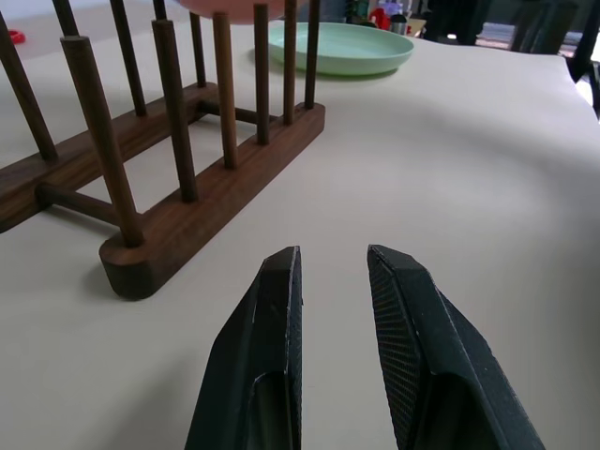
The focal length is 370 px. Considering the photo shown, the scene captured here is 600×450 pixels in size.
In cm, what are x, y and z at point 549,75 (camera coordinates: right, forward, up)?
(33.3, 48.8, 20.0)

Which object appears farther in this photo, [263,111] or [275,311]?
[263,111]

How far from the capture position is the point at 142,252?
15.3 cm

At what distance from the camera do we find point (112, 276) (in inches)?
5.97

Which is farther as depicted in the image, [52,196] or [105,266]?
[52,196]

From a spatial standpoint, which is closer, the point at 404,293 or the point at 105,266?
the point at 404,293

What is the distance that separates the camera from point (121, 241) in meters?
0.16

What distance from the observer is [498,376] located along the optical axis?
6.1 centimetres

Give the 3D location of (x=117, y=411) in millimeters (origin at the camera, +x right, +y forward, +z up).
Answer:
(-59, 119, -61)

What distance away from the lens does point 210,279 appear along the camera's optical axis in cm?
17.0

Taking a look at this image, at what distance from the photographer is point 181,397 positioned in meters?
0.12

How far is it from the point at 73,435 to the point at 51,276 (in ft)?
0.26

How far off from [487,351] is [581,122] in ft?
1.31

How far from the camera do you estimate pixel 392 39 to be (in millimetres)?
500

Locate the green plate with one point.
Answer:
(343,49)

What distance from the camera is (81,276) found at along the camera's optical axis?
0.17 meters

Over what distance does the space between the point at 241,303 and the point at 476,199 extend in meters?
0.21

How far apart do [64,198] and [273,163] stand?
118 millimetres
